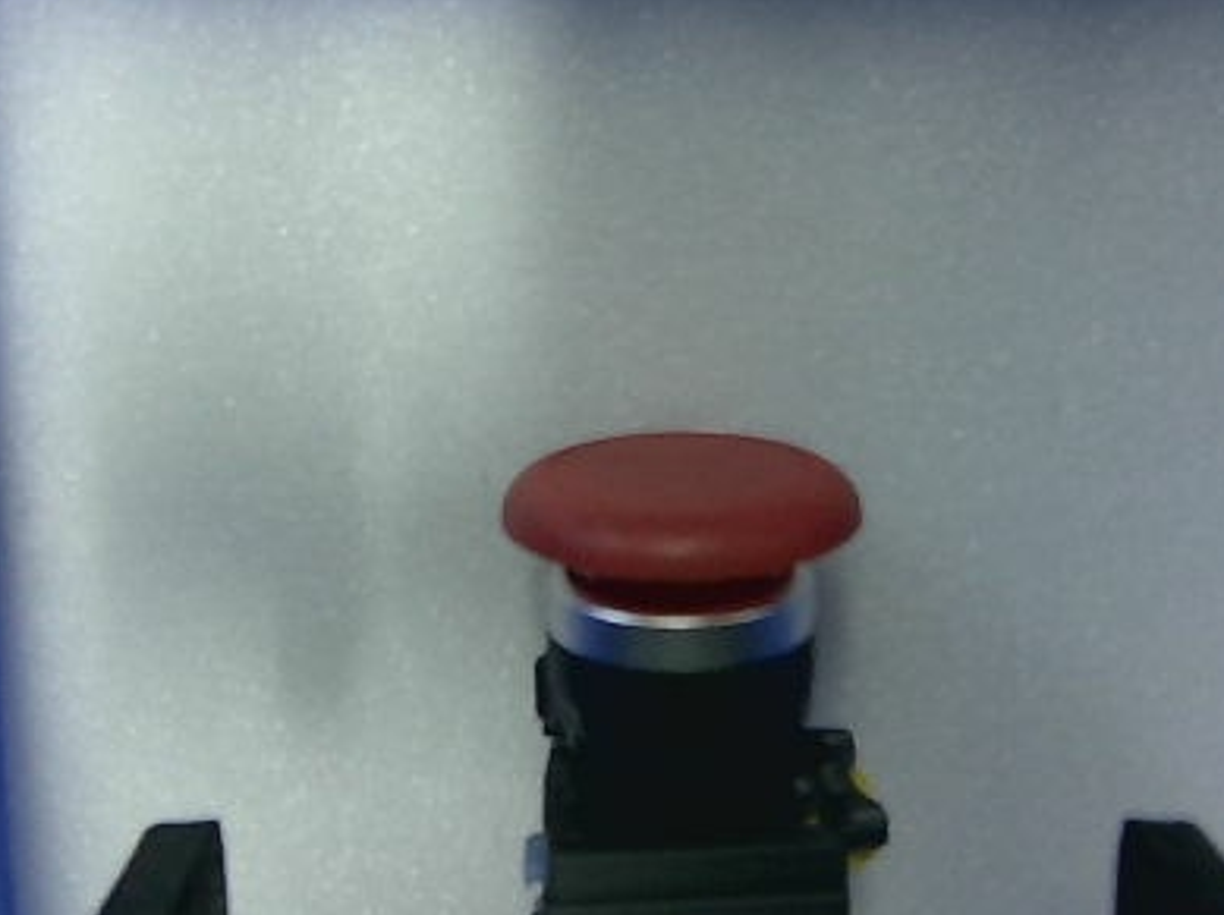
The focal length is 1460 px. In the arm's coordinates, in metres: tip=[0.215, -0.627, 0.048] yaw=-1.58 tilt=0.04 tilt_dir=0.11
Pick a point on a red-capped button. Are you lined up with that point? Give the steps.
Red-capped button: pixel (687, 731)
Spot straight below the gripper: (684, 849)
Offset right in the picture ≈ 0.000 m
Offset up in the picture ≈ 0.016 m
Picture right, in the arm's axes = (cos(yaw), sin(yaw)) = (cos(-1.58), sin(-1.58)) = (-0.009, -1.000)
Picture up, in the arm's axes = (-sin(yaw), cos(yaw)) = (1.000, -0.009)
Move = offset right × picture right + offset up × picture up = 0.000 × (-0.009, -1.000) + 0.016 × (1.000, -0.009) = (0.016, 0.000) m
New position = tip + move = (0.215, -0.627) + (0.016, 0.000) = (0.231, -0.627) m
Length of the move = √(0.016² + 0.000²) = 0.016 m
Lined up (within 0.02 m)? 0.016 < 0.02, so yes
